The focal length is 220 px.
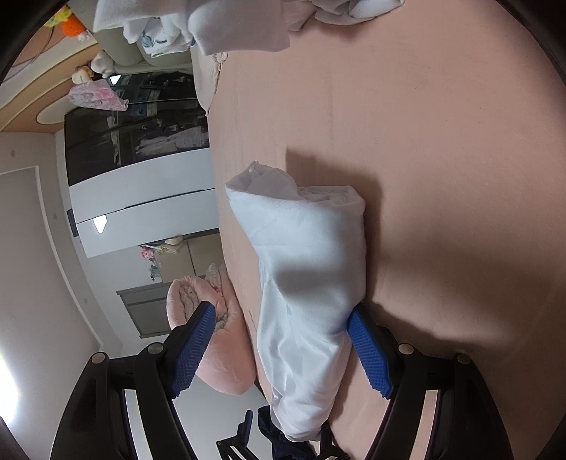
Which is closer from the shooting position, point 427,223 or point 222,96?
point 427,223

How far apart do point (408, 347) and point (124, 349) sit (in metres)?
3.769

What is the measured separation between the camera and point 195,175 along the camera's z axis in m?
1.664

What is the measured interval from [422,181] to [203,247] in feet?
6.859

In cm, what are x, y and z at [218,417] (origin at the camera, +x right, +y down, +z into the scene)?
(-64.4, 168.5, 168.3)

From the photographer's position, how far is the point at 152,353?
0.063 metres

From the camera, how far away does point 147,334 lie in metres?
2.544

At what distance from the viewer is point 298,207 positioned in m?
0.092

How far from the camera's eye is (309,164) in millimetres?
134

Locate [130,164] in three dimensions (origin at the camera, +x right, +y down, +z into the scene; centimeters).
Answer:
(-130.1, -72.6, 146.3)

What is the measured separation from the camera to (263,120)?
0.195 metres

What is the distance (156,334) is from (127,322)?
1.534 ft

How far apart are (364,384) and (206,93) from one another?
0.926 meters

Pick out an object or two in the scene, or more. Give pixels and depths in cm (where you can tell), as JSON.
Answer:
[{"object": "dark glass wardrobe", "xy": [141, 130]}, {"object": "rolled pink blanket", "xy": [212, 335]}, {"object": "sheet", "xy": [442, 124], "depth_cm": 4.5}]

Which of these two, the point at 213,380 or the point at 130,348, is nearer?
the point at 213,380

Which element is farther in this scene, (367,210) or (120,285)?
(120,285)

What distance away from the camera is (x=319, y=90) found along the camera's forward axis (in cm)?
9.8

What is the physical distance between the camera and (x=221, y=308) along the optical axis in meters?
1.034
